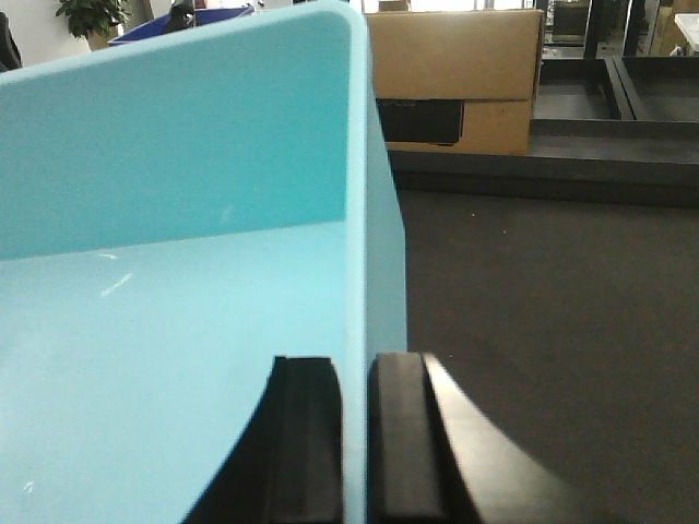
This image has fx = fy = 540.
Point 676,238 or point 3,400: which one is farther away from the camera?
A) point 3,400 B) point 676,238
Answer: B)
Guess how far point 480,144 is from the lens.
A) 0.551 meters B) 1.019 meters
Answer: B)
Which is closest to the camera between point 186,213 and point 340,471?
A) point 340,471 B) point 186,213
Answer: A)
